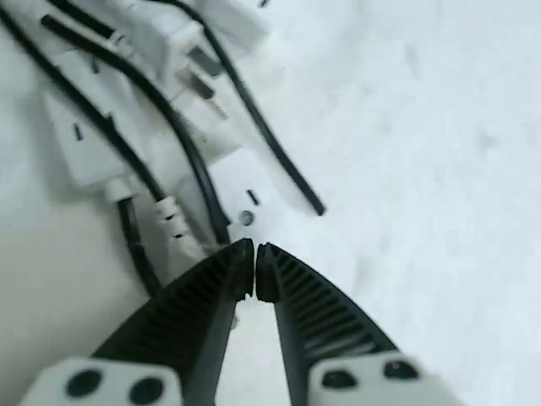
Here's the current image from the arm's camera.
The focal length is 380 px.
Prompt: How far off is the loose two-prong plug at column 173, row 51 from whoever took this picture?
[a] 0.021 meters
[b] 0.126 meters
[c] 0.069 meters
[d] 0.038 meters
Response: b

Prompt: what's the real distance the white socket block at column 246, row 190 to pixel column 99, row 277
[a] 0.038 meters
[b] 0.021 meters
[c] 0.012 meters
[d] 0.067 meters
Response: d

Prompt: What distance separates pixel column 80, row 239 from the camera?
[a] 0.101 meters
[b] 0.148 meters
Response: b

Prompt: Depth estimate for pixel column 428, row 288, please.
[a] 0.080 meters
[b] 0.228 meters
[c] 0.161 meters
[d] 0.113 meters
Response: c

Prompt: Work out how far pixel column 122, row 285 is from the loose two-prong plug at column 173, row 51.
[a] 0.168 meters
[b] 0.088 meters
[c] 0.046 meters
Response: b

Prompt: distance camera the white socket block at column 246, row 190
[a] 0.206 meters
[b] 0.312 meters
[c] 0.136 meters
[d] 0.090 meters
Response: c

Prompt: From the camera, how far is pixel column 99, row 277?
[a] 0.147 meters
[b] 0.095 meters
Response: a

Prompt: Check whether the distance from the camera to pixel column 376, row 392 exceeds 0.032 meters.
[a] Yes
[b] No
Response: a

